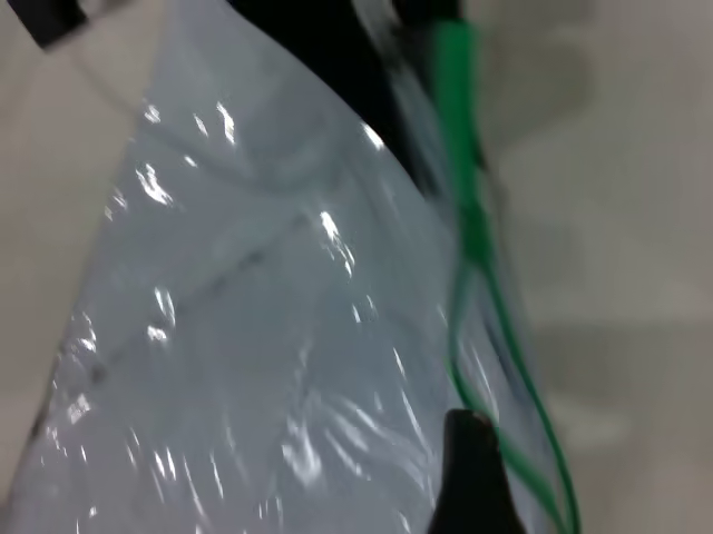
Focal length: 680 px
The distance between the lens and the surface at (213, 323) is 11.2 in.
The camera's distance to the surface at (531, 48) comes out to 10.6 in.
From where the picture was taken, the surface at (189, 493) is about 10.9 in away.
The surface at (351, 460) has a depth from the camera of 10.3 in.
Seen from the camera, the surface at (614, 60) lies at a depth of 10.3 in.
The estimated distance from the surface at (531, 48) to the surface at (213, 323) is 6.7 in.
